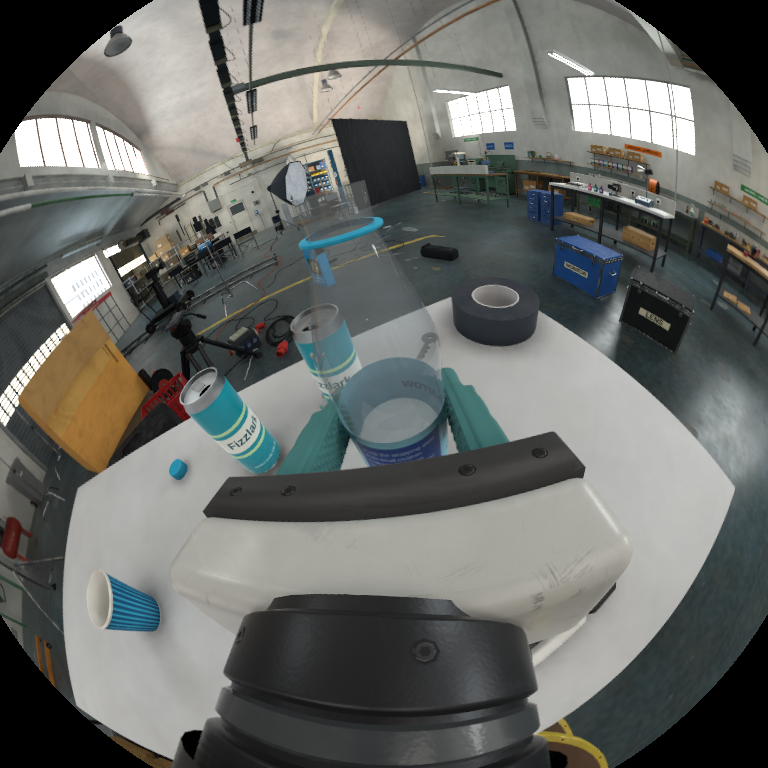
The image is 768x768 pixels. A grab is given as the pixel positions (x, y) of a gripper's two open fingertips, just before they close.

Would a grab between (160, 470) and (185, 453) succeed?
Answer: No

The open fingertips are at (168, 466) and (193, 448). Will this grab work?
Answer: No

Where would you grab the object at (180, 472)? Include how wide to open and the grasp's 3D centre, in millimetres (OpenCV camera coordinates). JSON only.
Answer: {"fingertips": [[172, 483], [188, 458]], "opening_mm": 53, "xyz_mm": [-337, 144, 342]}

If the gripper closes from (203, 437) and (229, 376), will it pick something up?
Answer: Yes

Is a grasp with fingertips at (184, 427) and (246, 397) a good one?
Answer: Yes

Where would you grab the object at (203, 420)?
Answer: [[190, 429], [238, 380]]

